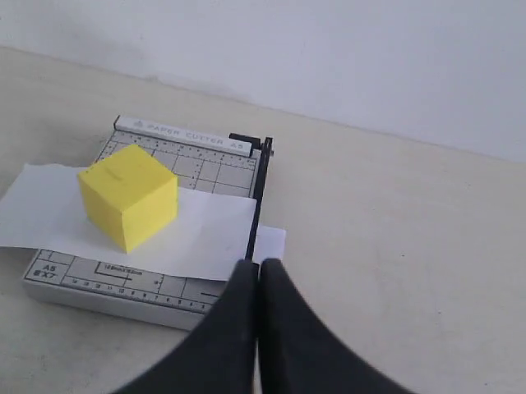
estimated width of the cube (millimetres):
90
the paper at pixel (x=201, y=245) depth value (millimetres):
391
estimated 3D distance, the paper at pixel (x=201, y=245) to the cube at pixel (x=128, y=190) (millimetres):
89
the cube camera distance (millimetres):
351
